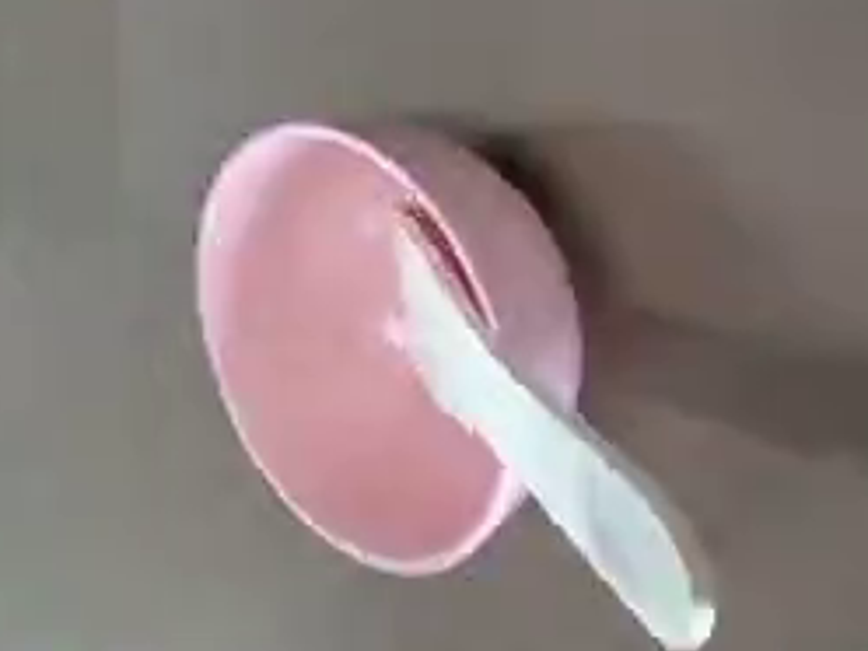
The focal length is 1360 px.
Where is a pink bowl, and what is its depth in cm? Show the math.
Location: (334, 414)
Edges: (388, 127), (388, 568)
Apparent size = 568 - 127 = 441 px
Real size ≈ 11.7 cm
Distance = focal length * real size / apparent size = 1360 * 11.7 / 441 = 36.1 cm
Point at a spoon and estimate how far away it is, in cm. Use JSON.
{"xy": [607, 505], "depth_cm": 23.7}
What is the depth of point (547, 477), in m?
0.264
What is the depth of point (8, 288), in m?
0.591
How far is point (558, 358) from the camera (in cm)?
33.1
